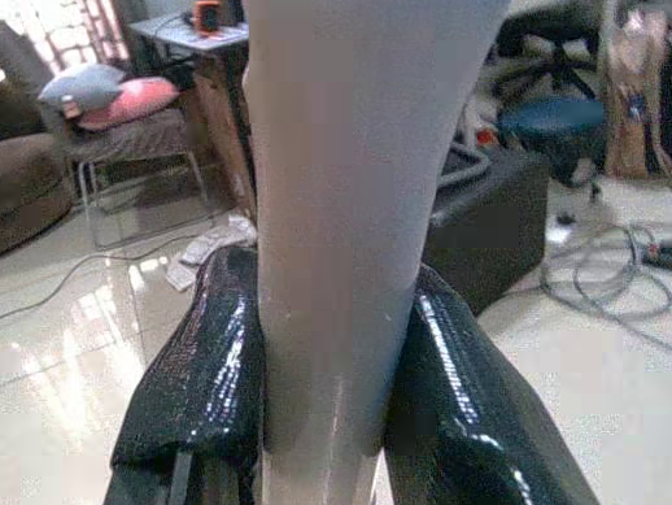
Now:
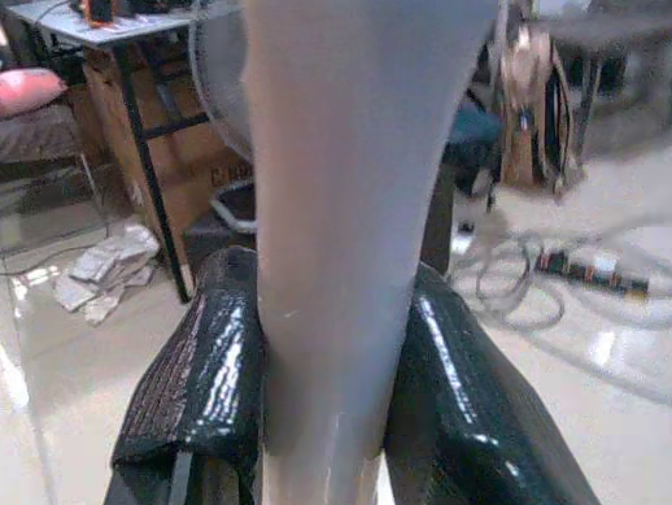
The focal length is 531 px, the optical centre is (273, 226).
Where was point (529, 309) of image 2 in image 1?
[633, 300]
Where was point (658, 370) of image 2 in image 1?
out of view
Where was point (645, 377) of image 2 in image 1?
out of view
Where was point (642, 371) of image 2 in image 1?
out of view
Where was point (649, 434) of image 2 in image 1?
out of view
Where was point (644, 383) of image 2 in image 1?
out of view
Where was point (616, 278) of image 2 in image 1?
out of view
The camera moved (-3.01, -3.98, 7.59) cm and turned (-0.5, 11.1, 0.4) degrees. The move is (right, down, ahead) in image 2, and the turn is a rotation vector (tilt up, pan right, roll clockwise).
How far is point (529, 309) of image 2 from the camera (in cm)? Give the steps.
In image 1: (633, 300)
Lens distortion: small
With the camera's turn undone = (633, 300) rotated by (0.5, -11.1, -0.4) degrees = (499, 286)
Disparity in x = 499 - 529 = -30 px
Pixels from centre = 499 - 273 = 226 px
Depth = (focal length * move right - pixels from centre * move ahead) / disparity = (531 * (-3.01) - 226 * 7.59) / (-30) = (-1598.31 - 1715.34) / (-30) = -3313.65 / (-30) = 110.5 cm
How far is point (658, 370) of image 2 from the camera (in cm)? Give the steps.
In image 1: out of view, so can't triangulate
Estimated depth ~ 96.2 cm
